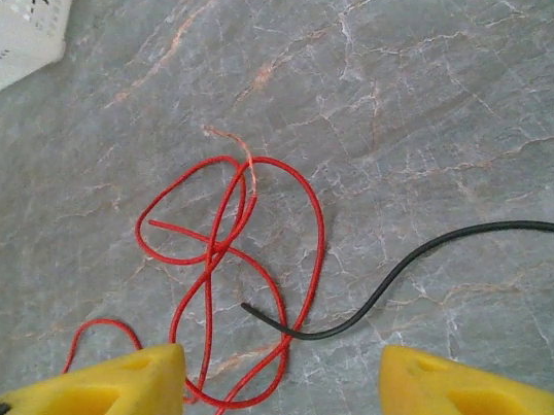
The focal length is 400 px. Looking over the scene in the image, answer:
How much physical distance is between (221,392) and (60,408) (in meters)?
0.173

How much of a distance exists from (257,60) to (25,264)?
12.11 inches

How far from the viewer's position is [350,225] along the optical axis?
0.205 meters

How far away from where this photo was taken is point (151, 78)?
1.120 ft

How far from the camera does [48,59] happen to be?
44.9 centimetres

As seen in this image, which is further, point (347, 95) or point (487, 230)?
point (347, 95)

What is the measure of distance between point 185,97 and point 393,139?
174 millimetres

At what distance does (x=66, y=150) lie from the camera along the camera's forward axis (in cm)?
40.0

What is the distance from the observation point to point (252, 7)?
28.8cm

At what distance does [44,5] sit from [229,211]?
0.353m

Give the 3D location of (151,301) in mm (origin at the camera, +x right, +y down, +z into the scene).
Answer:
(-86, 65, 277)

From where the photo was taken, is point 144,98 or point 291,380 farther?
point 144,98

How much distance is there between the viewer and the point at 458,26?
196 mm

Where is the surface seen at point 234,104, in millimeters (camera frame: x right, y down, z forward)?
(-29, -70, 275)

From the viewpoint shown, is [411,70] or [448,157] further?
[411,70]

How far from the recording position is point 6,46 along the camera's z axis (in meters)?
0.412

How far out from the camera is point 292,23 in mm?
262

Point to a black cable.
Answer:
(439, 241)
